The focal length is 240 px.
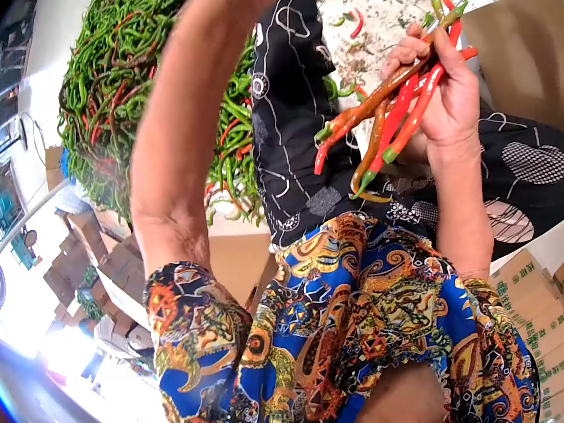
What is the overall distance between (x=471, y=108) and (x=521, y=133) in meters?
0.099

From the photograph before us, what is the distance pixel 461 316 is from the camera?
0.164 m

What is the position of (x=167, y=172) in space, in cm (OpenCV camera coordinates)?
(-9.9, -3.3, 18.9)

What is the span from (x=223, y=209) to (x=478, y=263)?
2.560 ft

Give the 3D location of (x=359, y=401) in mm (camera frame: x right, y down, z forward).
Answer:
(51, 143, 133)

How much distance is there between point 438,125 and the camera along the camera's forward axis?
0.192 meters

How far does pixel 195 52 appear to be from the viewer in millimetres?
129

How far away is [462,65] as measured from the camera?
0.140 metres

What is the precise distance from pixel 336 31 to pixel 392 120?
399mm

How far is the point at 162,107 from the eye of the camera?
0.159 metres

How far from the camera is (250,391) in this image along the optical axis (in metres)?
0.145

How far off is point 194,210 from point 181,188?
1.44 inches

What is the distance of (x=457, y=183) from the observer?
212mm

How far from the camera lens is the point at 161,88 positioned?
5.89 inches

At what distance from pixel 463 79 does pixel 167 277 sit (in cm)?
31.7

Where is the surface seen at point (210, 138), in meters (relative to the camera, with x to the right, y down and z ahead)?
(-0.068, -0.066, 0.209)

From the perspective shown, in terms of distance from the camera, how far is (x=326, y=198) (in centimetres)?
37.3
